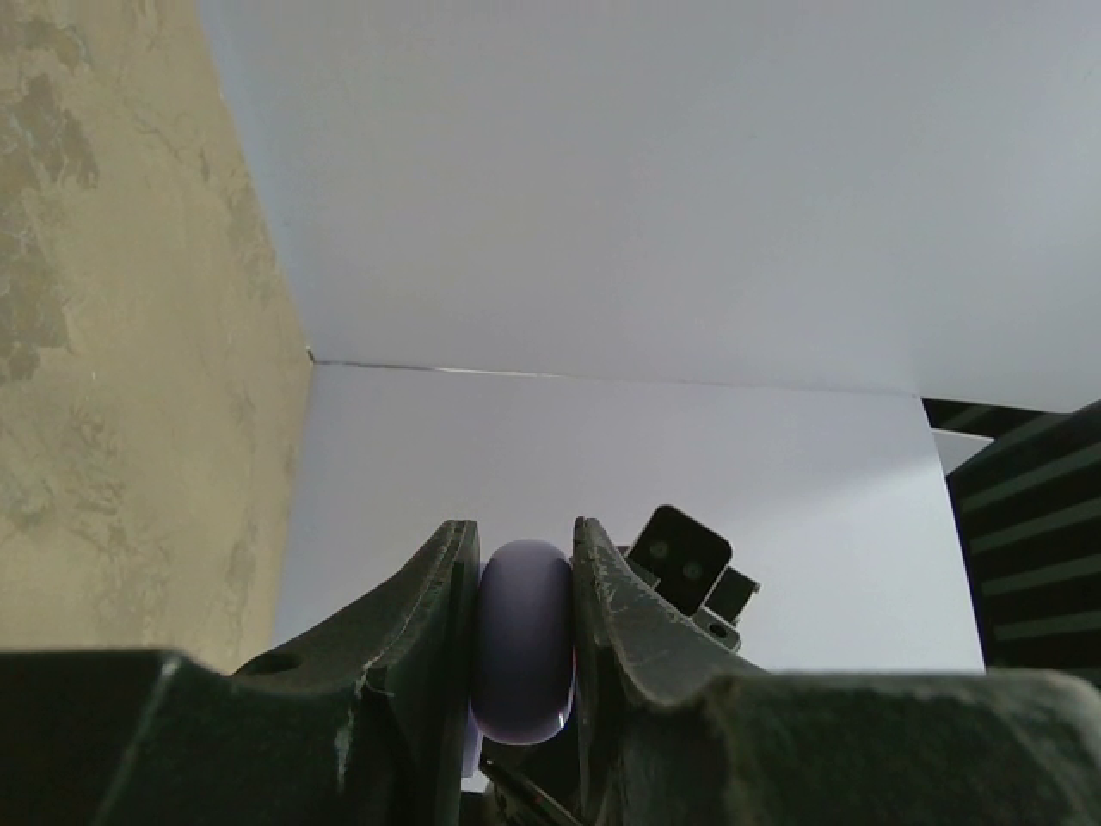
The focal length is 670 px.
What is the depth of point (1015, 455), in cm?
210.7
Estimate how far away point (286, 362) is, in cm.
73.6
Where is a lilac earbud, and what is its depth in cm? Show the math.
Position in the image: (522, 687)
Endpoints: (522, 541), (522, 744)
Apparent span = 744 - 541 = 203 px
Physical span ≈ 3.9 cm
Depth = focal length * physical span / apparent span = 670 * 3.9 / 203 = 12.9 cm
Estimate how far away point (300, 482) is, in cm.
82.1
